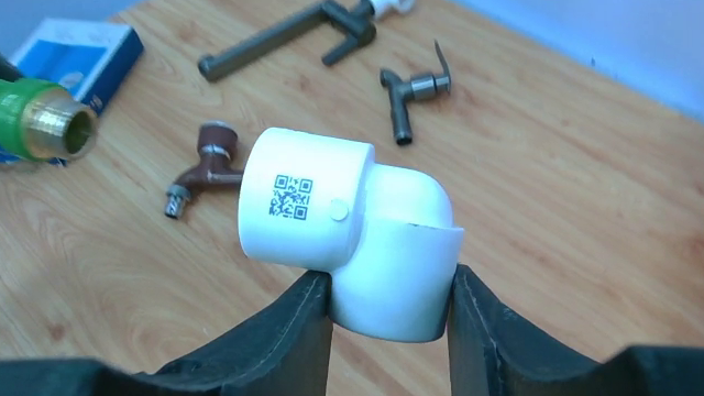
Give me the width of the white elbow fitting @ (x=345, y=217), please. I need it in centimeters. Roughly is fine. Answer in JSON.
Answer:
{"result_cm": 6}
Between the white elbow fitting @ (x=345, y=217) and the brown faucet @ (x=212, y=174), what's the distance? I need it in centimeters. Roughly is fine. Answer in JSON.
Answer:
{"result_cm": 38}
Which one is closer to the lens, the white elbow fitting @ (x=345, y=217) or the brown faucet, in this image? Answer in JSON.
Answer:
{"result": "white elbow fitting"}
